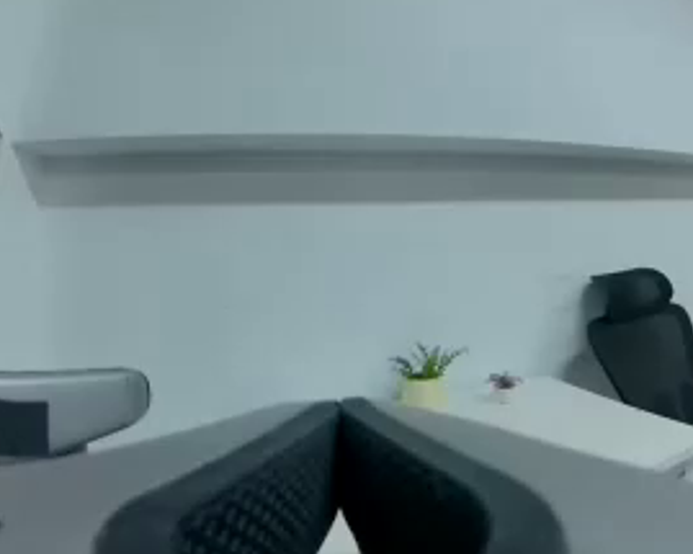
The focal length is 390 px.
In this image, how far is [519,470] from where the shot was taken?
7.4 centimetres

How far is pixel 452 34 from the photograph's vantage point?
97.8 cm

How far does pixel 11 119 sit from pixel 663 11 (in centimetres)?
243.6

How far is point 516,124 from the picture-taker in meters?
1.02

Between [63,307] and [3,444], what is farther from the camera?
[63,307]

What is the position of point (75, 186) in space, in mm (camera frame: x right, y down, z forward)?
(-777, -234, 953)

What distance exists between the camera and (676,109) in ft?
3.81

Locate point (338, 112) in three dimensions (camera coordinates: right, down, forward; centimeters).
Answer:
(-1.8, -41.5, 92.1)

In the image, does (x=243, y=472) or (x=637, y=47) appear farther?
(x=637, y=47)

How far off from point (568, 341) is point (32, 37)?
6.273 ft

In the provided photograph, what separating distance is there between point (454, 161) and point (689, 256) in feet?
3.90

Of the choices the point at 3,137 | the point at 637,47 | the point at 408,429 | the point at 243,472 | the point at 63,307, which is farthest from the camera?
the point at 637,47

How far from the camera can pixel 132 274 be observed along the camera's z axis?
3.261ft

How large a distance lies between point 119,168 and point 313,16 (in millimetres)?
698

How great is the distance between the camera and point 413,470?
8.4 centimetres

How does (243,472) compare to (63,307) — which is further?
(63,307)

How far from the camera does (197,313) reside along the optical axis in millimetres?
1029

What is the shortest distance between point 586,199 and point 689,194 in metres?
0.67

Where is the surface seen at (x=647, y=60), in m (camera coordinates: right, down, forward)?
(1.184, -0.782, 1.135)

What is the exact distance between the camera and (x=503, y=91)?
1.01 meters

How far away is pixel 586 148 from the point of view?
1118 millimetres

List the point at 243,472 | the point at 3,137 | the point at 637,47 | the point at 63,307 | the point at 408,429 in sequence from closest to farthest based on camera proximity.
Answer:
1. the point at 243,472
2. the point at 408,429
3. the point at 3,137
4. the point at 63,307
5. the point at 637,47

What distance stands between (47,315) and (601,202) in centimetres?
184.7
